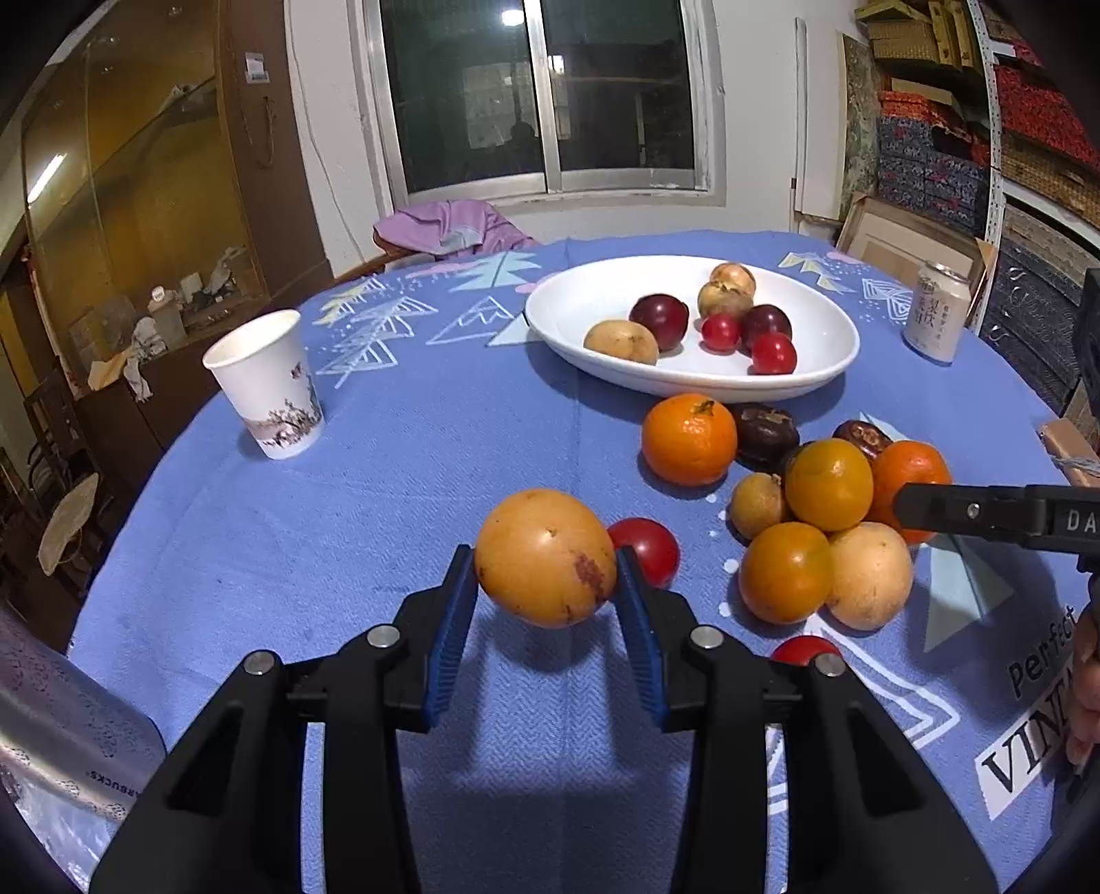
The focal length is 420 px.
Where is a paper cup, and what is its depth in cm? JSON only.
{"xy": [267, 382], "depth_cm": 21.4}
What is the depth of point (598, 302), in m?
0.354
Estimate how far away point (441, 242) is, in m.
0.991
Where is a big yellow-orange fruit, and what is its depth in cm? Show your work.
Location: (545, 558)
Edge pixels: (494, 509), (597, 608)
Size in the image = √((597 - 494)² + (608 - 509)²) = 143 px
Actual size ≈ 3.8 cm
Distance = focal length · actual size / size in the image = 420 · 3.8 / 143 = 11.2 cm
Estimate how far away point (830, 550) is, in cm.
12.6
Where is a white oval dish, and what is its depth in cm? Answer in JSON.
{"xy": [571, 320], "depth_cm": 32.6}
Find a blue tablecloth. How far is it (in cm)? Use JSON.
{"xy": [413, 427], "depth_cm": 25.9}
